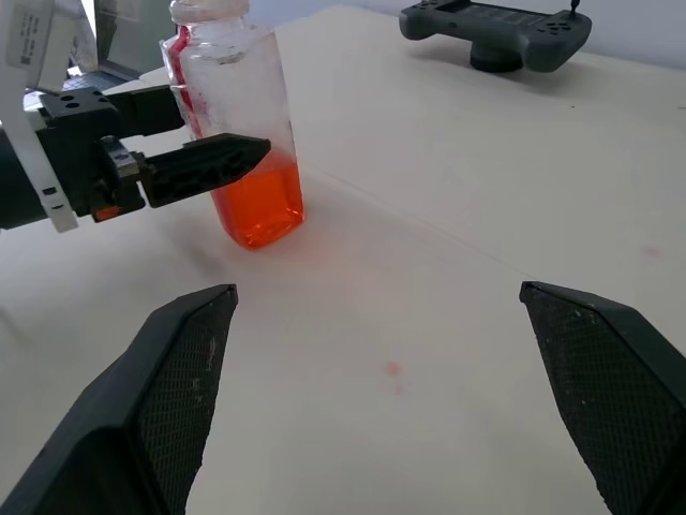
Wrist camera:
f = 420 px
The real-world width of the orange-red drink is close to 0.060 metres.
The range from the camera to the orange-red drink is 0.271 metres.
